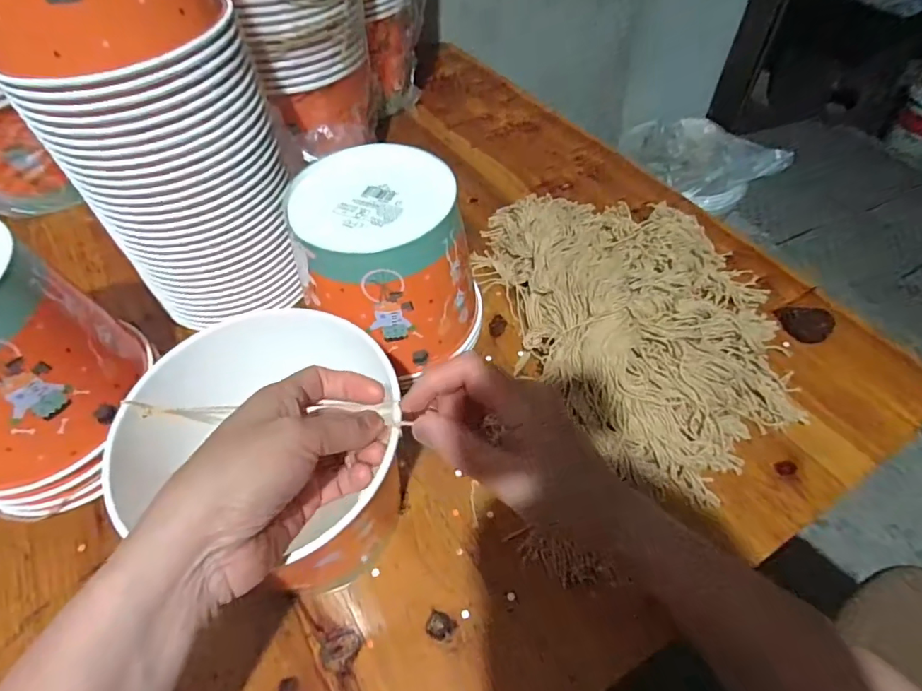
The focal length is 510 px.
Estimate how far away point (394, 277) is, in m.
0.376
